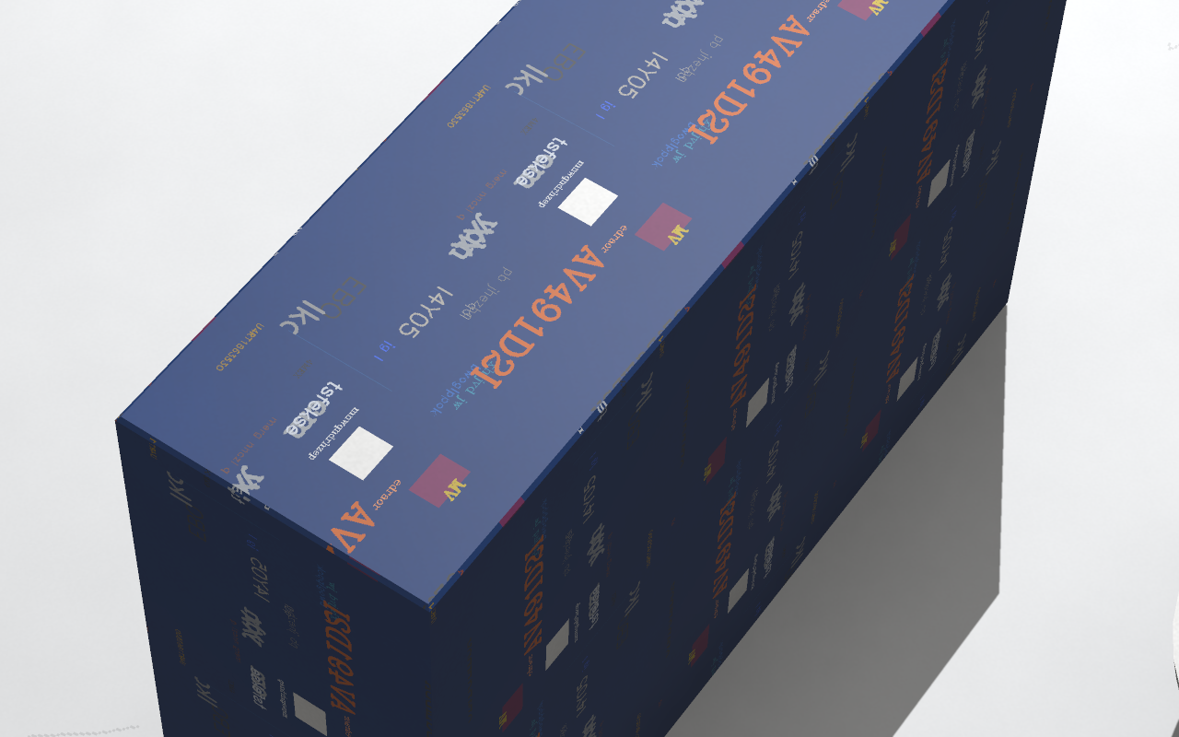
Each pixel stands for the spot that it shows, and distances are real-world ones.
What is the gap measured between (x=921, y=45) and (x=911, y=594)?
0.154 metres

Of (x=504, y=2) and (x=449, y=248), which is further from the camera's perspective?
(x=504, y=2)

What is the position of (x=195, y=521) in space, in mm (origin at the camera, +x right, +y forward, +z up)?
(-69, 604, -27)

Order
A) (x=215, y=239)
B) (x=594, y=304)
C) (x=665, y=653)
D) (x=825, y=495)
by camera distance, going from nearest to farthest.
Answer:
1. (x=594, y=304)
2. (x=665, y=653)
3. (x=825, y=495)
4. (x=215, y=239)

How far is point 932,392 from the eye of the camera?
78.8cm

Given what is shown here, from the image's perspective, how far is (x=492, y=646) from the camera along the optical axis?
60.9 centimetres

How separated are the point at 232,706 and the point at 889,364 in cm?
17.4

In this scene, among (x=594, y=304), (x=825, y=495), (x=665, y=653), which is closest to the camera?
(x=594, y=304)

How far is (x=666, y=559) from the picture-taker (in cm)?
67.4

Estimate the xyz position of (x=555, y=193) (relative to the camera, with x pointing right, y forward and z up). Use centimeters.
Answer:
(-0.6, 62.6, 3.2)

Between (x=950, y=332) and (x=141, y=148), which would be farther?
(x=141, y=148)

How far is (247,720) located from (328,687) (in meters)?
0.038

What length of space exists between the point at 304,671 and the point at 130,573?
14.8cm

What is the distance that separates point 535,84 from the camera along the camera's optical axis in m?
0.641

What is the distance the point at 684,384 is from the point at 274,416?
0.262 ft

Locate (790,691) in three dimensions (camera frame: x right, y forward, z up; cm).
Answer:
(4.3, 74.4, -6.9)

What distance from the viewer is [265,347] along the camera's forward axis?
60.4 cm

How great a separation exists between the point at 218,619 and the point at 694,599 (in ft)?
0.387

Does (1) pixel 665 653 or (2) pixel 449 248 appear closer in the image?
(2) pixel 449 248

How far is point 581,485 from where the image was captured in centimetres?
60.8

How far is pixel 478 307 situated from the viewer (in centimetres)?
61.0

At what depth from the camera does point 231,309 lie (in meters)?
0.609

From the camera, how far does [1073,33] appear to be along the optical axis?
2.816 ft
